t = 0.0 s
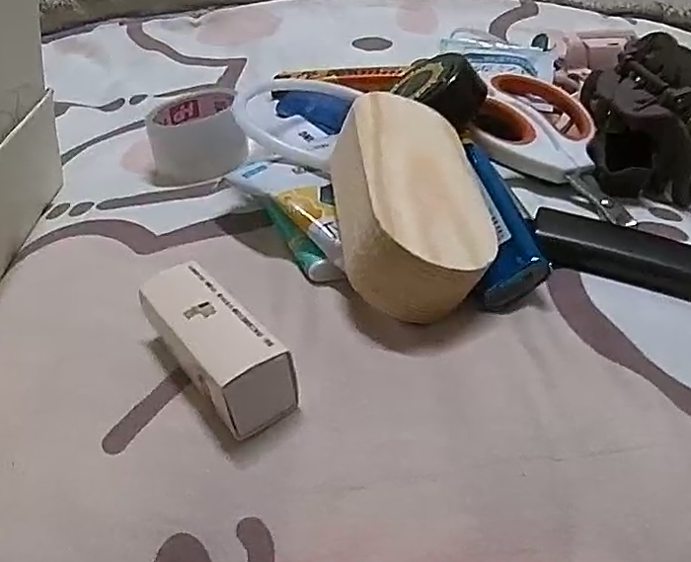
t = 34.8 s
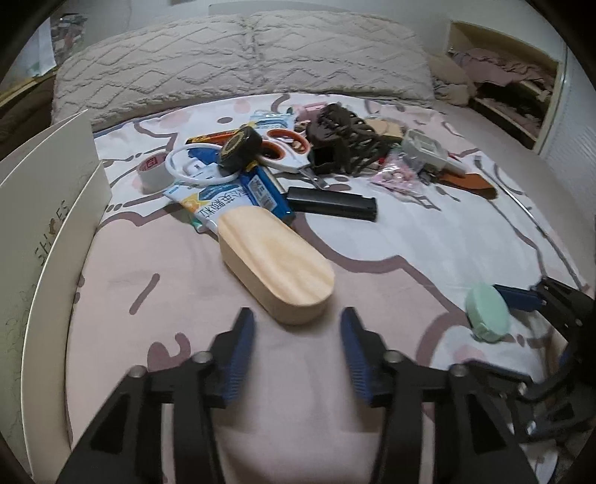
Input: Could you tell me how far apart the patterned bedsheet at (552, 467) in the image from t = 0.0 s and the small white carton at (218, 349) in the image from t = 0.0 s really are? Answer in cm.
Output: Around 8.2 cm, point to point.
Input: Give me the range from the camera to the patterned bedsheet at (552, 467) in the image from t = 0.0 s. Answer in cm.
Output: 12.7 cm from the camera.
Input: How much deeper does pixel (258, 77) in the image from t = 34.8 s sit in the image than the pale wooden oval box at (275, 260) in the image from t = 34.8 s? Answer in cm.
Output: About 35.5 cm further away.
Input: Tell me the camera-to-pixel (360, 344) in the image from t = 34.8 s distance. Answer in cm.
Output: Roughly 8.5 cm from the viewpoint.
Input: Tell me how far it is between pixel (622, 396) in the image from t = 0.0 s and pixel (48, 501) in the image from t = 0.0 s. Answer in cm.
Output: That's roughly 14.7 cm.
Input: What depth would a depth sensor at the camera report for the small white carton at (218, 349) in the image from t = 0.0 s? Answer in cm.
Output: Its depth is about 14.0 cm.
